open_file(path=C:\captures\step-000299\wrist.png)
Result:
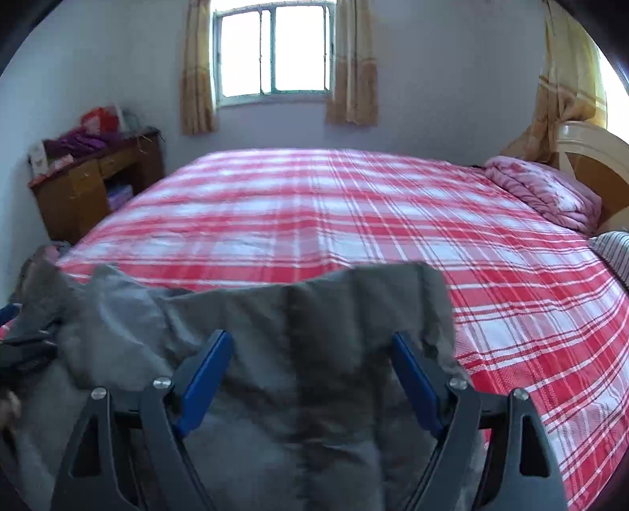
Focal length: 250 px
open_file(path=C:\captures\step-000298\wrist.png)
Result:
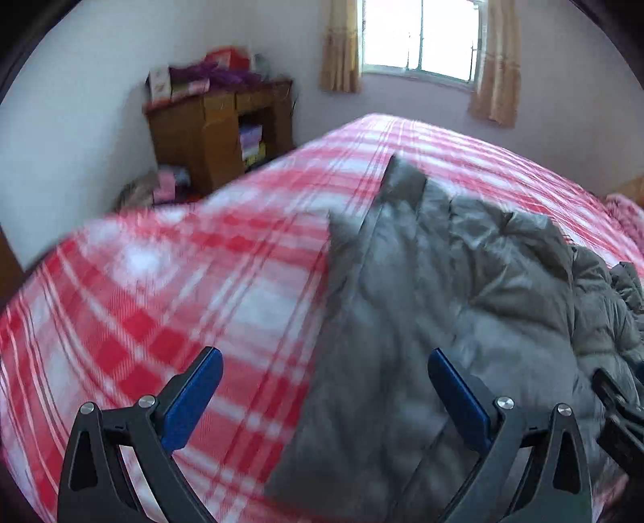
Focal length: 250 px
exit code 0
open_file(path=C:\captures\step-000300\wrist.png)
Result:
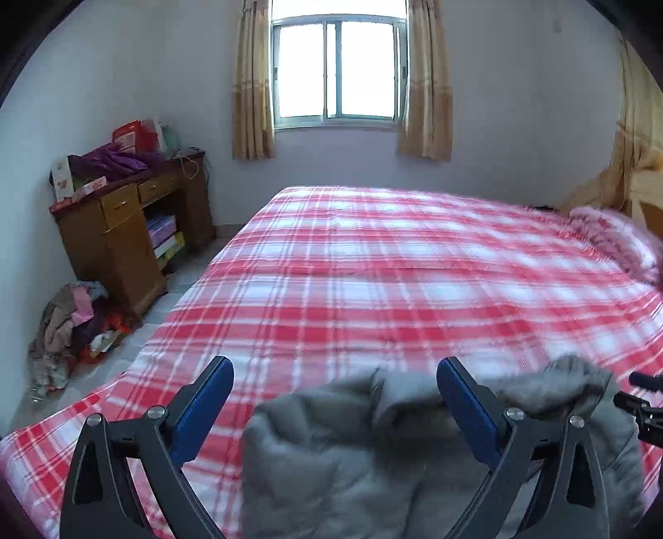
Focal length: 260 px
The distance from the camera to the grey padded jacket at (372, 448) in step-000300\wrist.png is 0.181 meters.
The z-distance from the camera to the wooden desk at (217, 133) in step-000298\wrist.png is 1.175 meters.
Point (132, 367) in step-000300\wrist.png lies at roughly 0.268 meters from the camera.
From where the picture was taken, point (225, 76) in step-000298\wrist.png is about 1.043 meters away.
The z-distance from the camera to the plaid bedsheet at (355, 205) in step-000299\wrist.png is 0.507 meters.
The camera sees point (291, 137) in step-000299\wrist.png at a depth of 1.807 meters.
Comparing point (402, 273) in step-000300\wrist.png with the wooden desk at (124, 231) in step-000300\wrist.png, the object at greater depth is the wooden desk at (124, 231) in step-000300\wrist.png.
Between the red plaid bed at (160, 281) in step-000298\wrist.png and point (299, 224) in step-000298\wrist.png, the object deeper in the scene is point (299, 224) in step-000298\wrist.png.
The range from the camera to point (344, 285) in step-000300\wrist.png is 0.428 meters.
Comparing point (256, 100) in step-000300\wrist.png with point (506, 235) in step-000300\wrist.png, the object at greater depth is point (256, 100) in step-000300\wrist.png.
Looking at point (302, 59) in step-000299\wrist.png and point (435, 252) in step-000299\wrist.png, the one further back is point (302, 59) in step-000299\wrist.png.
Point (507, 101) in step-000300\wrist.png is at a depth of 1.226 meters.
